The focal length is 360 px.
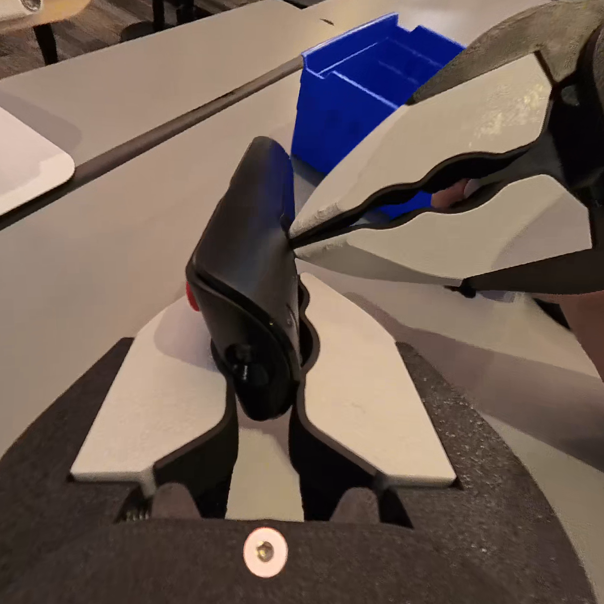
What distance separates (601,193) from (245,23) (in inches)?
25.09

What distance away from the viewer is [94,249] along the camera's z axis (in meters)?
0.275

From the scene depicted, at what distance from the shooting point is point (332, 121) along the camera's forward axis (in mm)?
355

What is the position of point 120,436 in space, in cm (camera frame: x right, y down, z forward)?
(-3.5, 2.6, 6.5)

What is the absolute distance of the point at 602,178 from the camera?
0.404ft

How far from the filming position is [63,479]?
2.27 inches

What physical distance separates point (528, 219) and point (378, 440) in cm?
9.1

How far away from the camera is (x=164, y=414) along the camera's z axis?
7.1 centimetres

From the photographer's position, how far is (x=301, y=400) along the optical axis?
78mm

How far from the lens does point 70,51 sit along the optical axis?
5.328 ft

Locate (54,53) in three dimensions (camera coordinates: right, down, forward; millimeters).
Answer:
(-537, -534, 722)

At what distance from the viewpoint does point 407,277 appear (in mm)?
124

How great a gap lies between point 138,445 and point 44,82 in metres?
0.477

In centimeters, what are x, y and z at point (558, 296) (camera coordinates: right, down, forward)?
(17.8, -0.4, 27.4)

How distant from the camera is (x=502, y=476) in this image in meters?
0.067
